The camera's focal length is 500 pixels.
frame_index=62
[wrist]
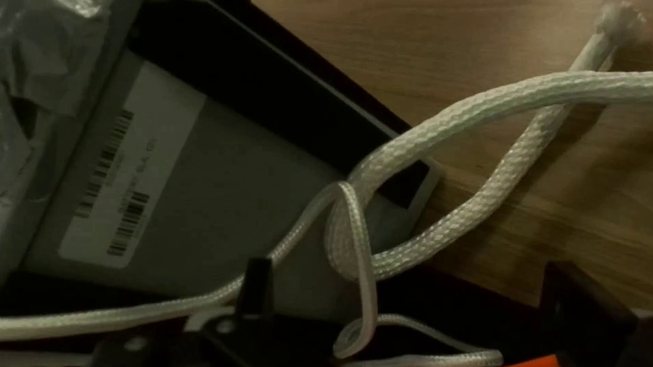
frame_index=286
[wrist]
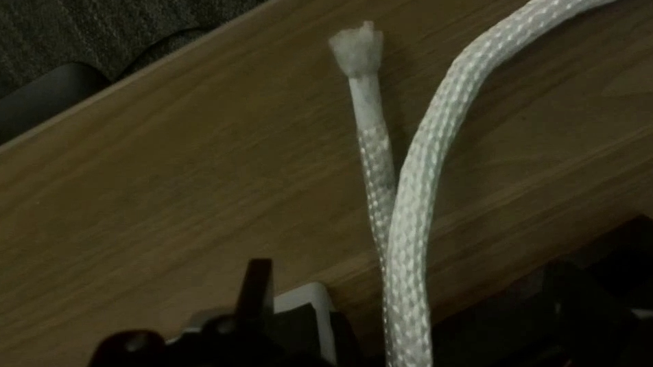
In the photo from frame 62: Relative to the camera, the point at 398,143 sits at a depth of 222mm.
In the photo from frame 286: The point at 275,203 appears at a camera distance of 229mm.
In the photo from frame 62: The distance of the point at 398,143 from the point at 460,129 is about 28mm.
